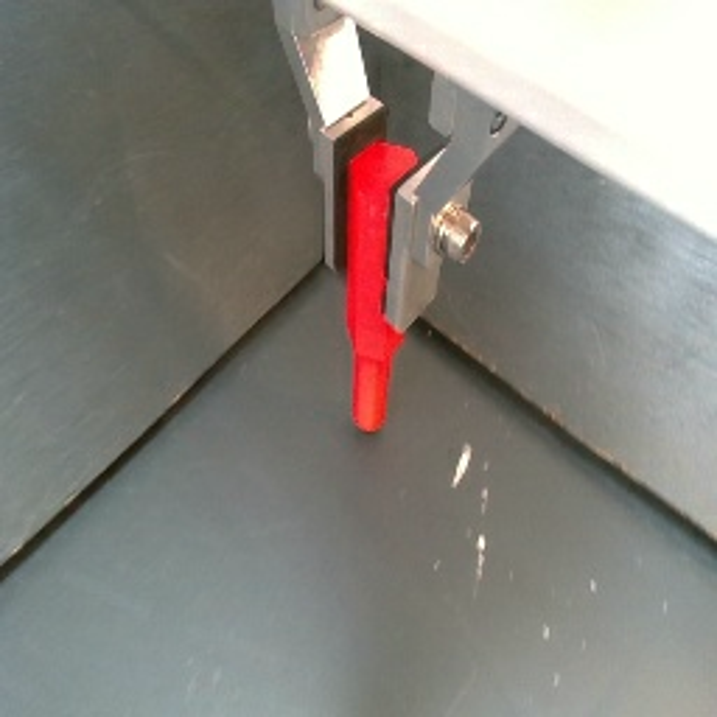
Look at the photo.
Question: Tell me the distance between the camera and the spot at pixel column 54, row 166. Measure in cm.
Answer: 18.4 centimeters

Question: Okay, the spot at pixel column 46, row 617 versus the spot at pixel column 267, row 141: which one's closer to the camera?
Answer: the spot at pixel column 46, row 617

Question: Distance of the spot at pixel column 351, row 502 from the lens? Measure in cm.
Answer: 19.1 centimeters

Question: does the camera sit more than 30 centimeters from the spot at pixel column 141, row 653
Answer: no

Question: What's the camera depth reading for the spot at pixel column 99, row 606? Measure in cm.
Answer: 17.0 centimeters

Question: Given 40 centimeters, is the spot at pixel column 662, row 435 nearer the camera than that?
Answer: yes

